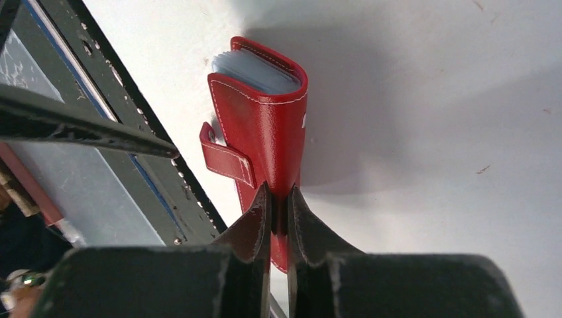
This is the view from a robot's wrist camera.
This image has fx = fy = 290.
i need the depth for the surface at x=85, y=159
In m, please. approx. 0.362 meters
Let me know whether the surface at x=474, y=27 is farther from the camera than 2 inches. yep
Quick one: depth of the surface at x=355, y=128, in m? approx. 0.155 meters
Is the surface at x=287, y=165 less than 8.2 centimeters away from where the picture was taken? nope
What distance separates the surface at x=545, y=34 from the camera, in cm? approx. 10.1 centimeters
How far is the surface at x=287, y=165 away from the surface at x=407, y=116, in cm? approx. 6.5 centimeters
